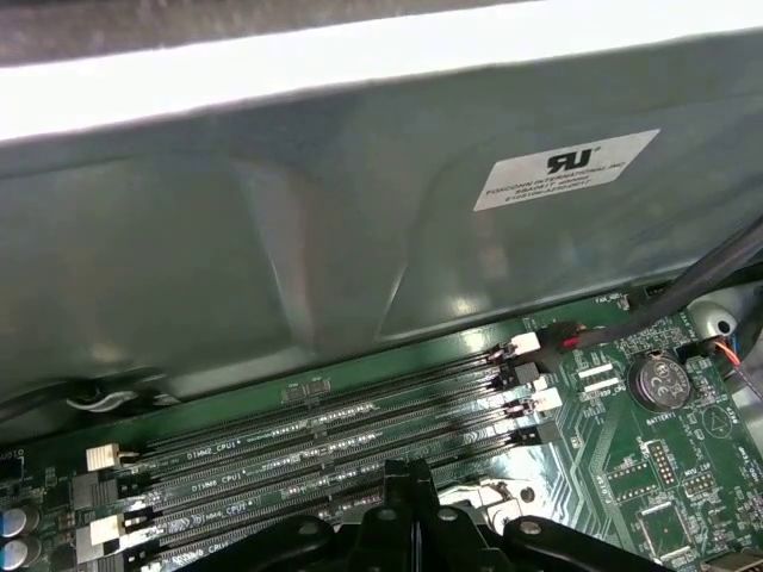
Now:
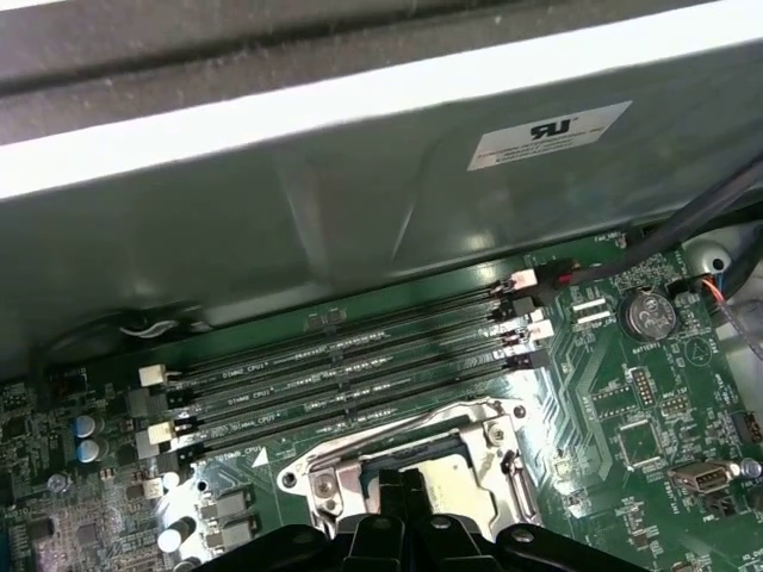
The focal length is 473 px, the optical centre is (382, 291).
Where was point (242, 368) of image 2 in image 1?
[210, 448]
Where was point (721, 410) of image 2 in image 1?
[751, 489]
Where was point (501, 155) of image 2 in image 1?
[512, 192]
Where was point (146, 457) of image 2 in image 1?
[86, 560]
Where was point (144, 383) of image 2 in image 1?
[92, 466]
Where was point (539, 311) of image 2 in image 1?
[543, 379]
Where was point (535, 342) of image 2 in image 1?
[540, 414]
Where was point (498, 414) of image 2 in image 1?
[504, 498]
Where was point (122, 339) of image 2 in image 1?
[69, 414]
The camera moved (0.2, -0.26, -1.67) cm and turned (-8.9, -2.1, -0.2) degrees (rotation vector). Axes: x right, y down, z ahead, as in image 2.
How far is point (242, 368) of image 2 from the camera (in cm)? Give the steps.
In image 1: (210, 448)
Lens distortion: small
With the camera's turn undone = (210, 448) rotated by (8.9, 2.1, 0.2) degrees = (235, 368)
Parallax in x = 235 - 242 = -7 px, too small to triangulate
Estimated depth ≈ 18.5 cm
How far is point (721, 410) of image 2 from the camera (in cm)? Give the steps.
In image 1: (751, 489)
Lens distortion: small
With the camera's turn undone = (751, 489) rotated by (8.9, 2.1, 0.2) degrees = (759, 413)
Parallax in x = 759 - 721 = 38 px
Pixels from centre = 759 - 382 = 377 px
Depth = (focal length × move right - pixels from centre × move ahead) / parallax = (473 × 0.2 - 377 × (-1.67)) / 38 = (94.6 - (-629.59)) / 38 = 724.19 / 38 = 19.1 cm
